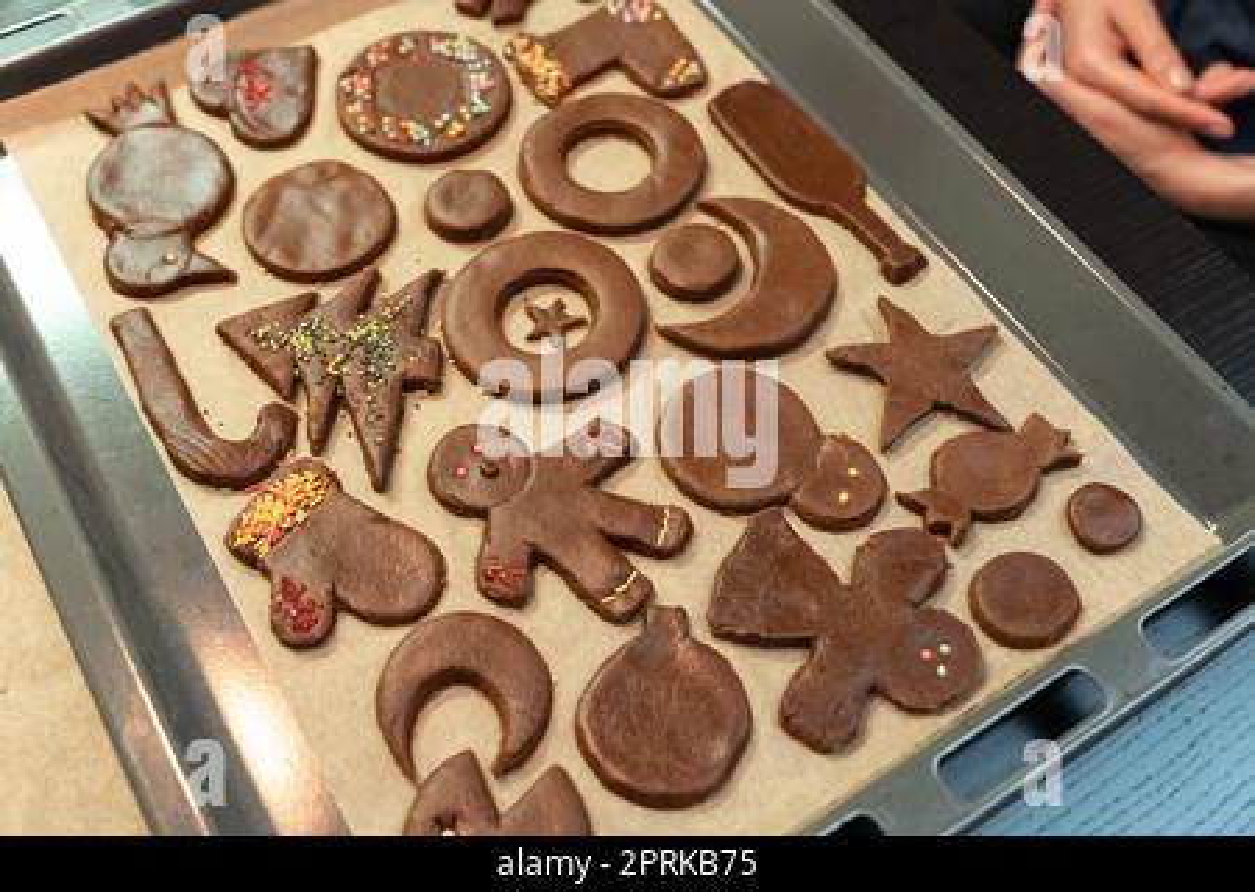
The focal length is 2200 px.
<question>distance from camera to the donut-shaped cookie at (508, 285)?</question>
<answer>86.8 centimeters</answer>
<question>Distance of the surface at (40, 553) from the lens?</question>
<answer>79.8 centimeters</answer>
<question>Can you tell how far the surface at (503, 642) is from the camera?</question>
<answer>78.2 centimeters</answer>
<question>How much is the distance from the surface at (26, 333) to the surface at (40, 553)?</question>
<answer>10.1 centimeters</answer>
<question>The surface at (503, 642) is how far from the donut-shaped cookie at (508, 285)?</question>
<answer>15.8 centimeters</answer>
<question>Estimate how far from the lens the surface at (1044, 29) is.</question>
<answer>96.0 centimeters</answer>
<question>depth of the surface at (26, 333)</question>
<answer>85.2 centimeters</answer>
